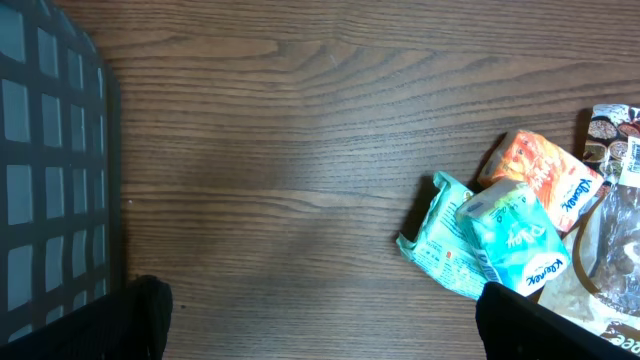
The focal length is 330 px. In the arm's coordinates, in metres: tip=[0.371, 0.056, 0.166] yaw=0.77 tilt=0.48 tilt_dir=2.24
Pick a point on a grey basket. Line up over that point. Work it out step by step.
Grey basket: at (58, 85)
Going straight down, the gripper lands at: (309, 225)
Error right in the picture ≈ -0.133 m
Error up in the picture ≈ 0.084 m
Picture right, in the arm's axes = (cos(yaw), sin(yaw)) = (cos(0.77), sin(0.77)) = (0.718, 0.696)
Picture up, in the arm's axes = (-sin(yaw), cos(yaw)) = (-0.696, 0.718)
Move = error right · picture right + error up · picture up = -0.133 · (0.718, 0.696) + 0.084 · (-0.696, 0.718) = (-0.154, -0.032) m
Target = tip + move = (0.371, 0.056) + (-0.154, -0.032) = (0.217, 0.024) m
Length of the move = √((-0.154)² + (-0.032)²) = 0.157 m
Already lined up (within 0.02 m)? 0.157 ≥ 0.02, so no
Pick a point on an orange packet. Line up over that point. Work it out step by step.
Orange packet: at (527, 159)
Going straight down, the gripper lands at: (309, 225)
Error right in the picture ≈ 0.169 m
Error up in the picture ≈ 0.055 m
Picture right, in the arm's axes = (cos(yaw), sin(yaw)) = (cos(0.77), sin(0.77)) = (0.718, 0.696)
Picture up, in the arm's axes = (-sin(yaw), cos(yaw)) = (-0.696, 0.718)
Move = error right · picture right + error up · picture up = 0.169 · (0.718, 0.696) + 0.055 · (-0.696, 0.718) = (0.083, 0.157) m
Target = tip + move = (0.371, 0.056) + (0.083, 0.157) = (0.454, 0.213) m
Length of the move = √(0.083² + 0.157²) = 0.178 m
Already lined up (within 0.02 m)? 0.178 ≥ 0.02, so no
